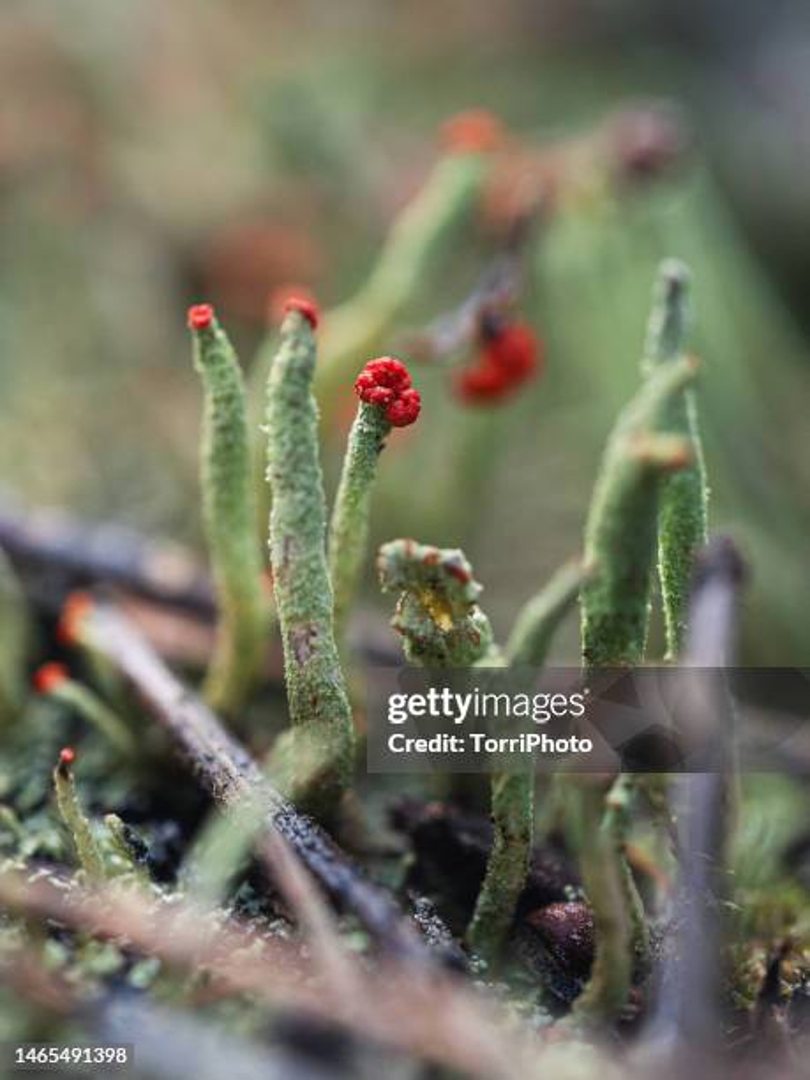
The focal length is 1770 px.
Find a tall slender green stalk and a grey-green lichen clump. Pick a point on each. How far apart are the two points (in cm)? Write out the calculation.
Tall slender green stalk: pixel (620, 645), depth ≈ 6.1 cm
Grey-green lichen clump: pixel (306, 567), depth ≈ 6.3 cm
Gap across the image ≈ 1.1 cm
Depth gap = 6.3 - 6.1 = 0.2 cm
Total distance = √(gap across the image² + depth gap²) = √(1.1² + 0.2²) = 1.1 cm
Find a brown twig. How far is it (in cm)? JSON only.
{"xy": [701, 817], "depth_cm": 5.8}
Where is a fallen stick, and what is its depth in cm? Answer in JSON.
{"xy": [246, 780], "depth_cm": 6.4}
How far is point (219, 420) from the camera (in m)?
0.069
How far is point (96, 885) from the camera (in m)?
0.062
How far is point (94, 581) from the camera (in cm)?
9.1
